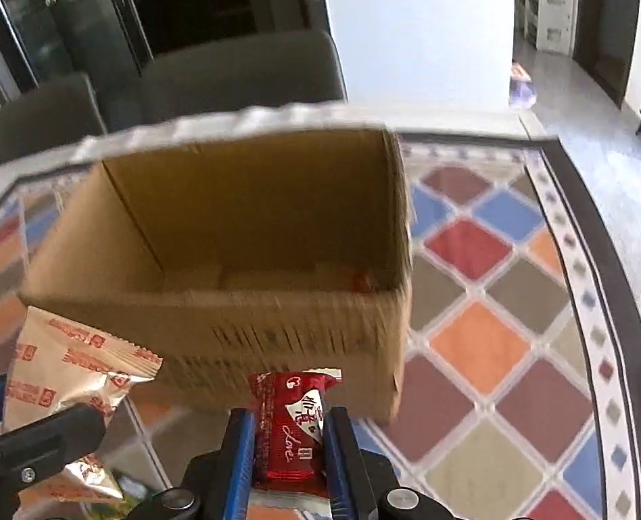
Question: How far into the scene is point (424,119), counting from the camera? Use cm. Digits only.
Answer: 57.1

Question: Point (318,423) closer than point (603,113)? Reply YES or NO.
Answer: YES

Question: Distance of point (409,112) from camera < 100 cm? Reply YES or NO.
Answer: YES

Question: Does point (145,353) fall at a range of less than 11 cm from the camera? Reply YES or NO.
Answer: NO

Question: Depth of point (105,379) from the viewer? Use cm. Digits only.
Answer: 12.8

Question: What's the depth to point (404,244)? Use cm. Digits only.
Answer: 19.1

